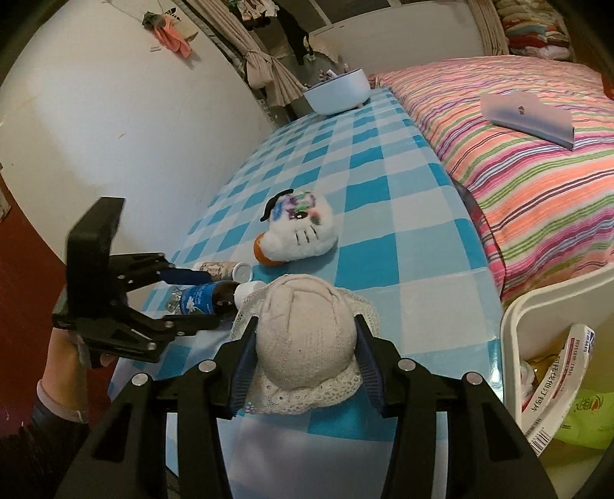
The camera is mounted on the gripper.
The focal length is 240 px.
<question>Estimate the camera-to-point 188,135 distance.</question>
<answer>32.3 inches</answer>
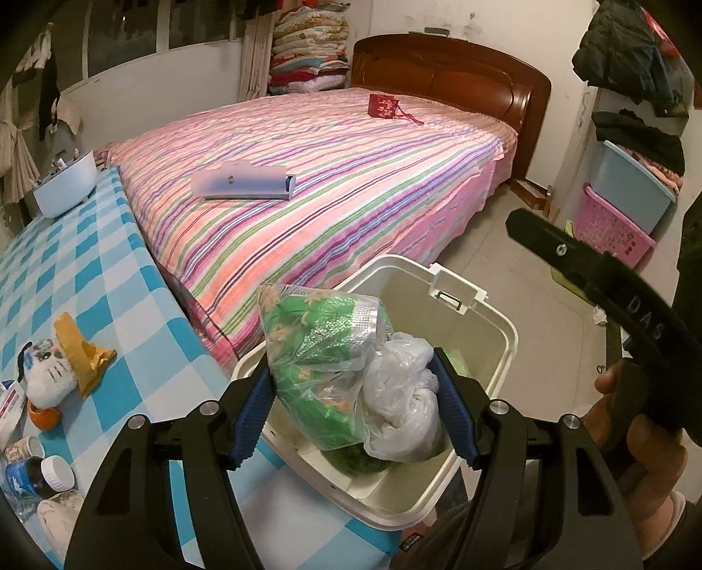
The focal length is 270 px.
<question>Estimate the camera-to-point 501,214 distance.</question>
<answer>52.8 inches</answer>
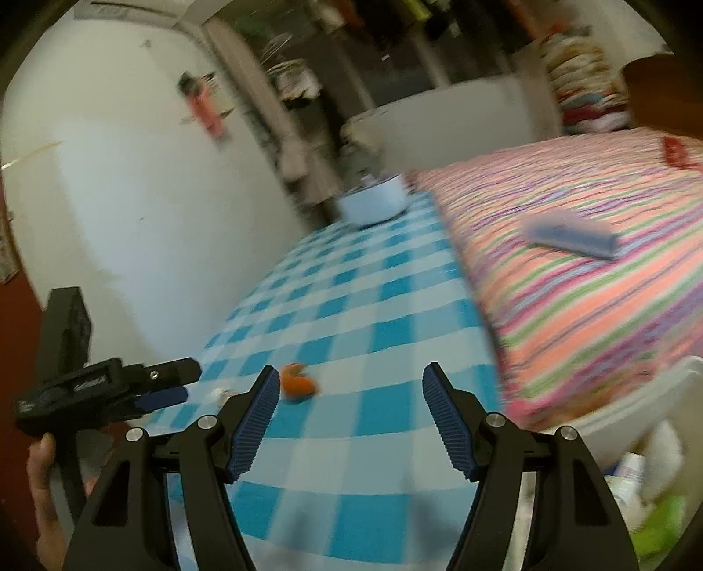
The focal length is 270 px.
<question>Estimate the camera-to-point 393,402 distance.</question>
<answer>9.2 inches</answer>
